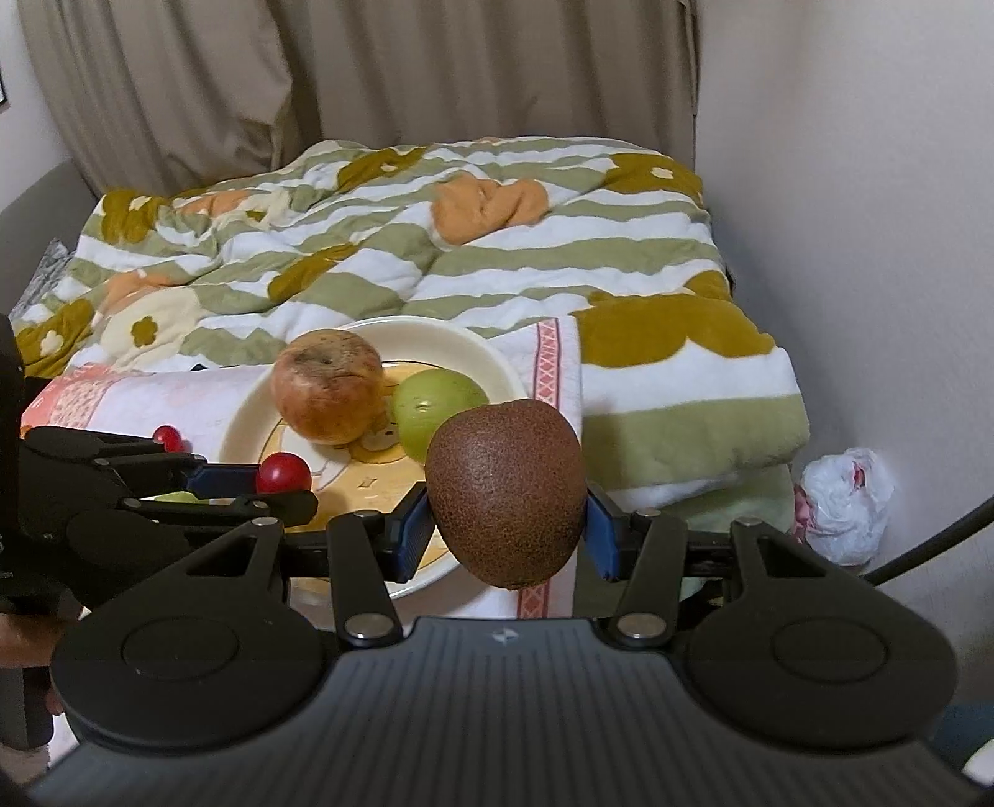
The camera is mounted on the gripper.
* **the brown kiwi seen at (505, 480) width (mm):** 43
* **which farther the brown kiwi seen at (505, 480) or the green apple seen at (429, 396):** green apple
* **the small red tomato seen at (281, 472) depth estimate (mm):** 217
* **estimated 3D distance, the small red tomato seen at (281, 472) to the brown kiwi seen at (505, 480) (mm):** 154
